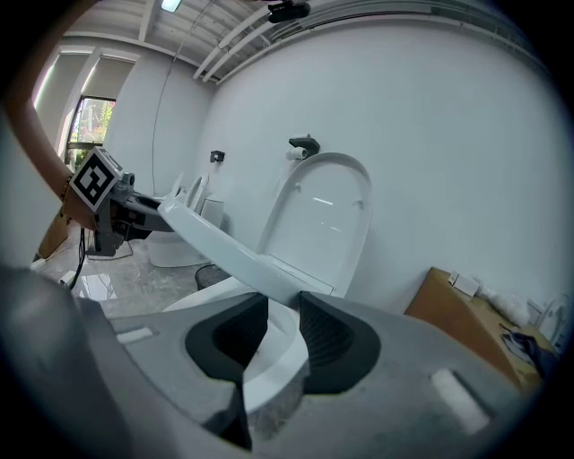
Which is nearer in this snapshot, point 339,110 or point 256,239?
point 339,110

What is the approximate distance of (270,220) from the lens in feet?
1.859

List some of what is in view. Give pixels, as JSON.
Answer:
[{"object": "seat", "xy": [214, 247]}]

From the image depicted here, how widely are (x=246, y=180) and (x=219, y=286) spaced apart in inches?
35.87

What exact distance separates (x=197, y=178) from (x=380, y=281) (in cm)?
149.2

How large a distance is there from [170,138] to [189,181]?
0.773 metres

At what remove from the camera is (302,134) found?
0.677 metres

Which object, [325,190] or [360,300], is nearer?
[325,190]

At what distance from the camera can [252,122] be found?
3.440ft

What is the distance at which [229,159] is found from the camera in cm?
125.7

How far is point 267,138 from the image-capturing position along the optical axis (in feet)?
3.095

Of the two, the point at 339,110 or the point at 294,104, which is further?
the point at 294,104

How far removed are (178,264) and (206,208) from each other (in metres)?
0.551

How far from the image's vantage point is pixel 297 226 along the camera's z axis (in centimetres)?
55.2

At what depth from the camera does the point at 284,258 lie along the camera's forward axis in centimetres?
54.9

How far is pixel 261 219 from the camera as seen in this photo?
100.4cm

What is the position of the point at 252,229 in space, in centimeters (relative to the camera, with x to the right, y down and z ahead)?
(-26.2, 1.4, 106.9)

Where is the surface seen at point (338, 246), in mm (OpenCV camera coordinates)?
(186, 66, 456)
